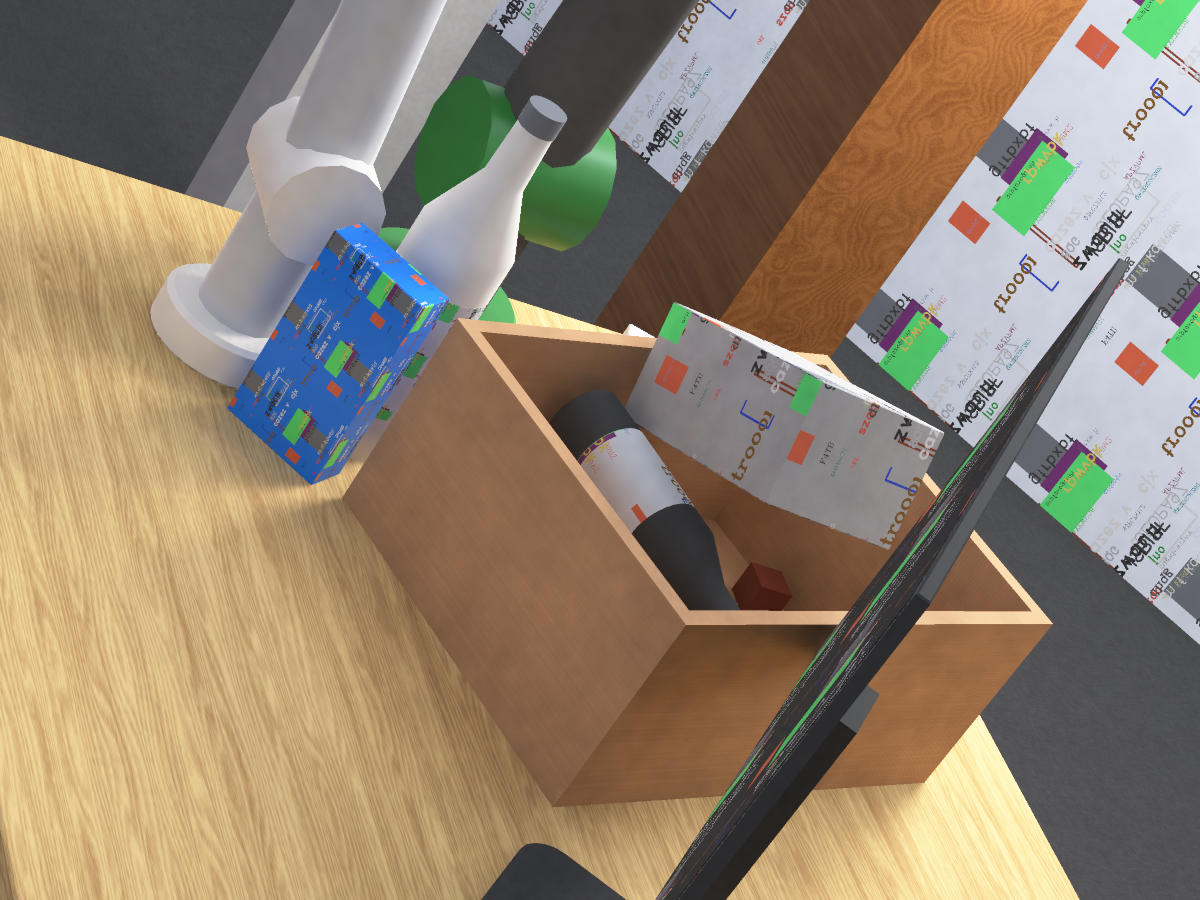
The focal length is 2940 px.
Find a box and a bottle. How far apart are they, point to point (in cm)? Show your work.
Box: at (337, 353), depth ≈ 206.5 cm
Bottle: at (644, 497), depth ≈ 207.3 cm
Difference in the image plane ≈ 23.8 cm
Depth difference = 207.3 - 206.5 = 0.8 cm
Total distance = √(difference in the image plane² + depth difference²) = √(23.8² + 0.8²) = 23.8 cm
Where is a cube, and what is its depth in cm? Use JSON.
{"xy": [761, 589], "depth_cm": 227.2}
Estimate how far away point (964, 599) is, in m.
2.202
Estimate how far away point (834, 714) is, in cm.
136.0
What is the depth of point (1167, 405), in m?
4.787
